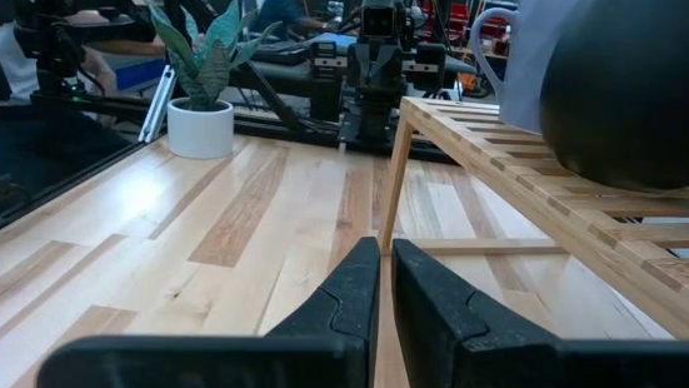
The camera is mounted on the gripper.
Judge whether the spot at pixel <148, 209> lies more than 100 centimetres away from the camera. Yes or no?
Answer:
no
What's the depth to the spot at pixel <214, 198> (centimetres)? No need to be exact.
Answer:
Around 54 centimetres.
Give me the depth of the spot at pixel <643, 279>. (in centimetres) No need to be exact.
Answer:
It's 15 centimetres away.
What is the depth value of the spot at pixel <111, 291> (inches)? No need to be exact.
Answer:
The depth is 14 inches.
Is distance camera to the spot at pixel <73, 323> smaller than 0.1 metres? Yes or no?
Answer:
no
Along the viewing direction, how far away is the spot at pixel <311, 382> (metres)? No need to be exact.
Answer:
Roughly 0.04 metres from the viewpoint.
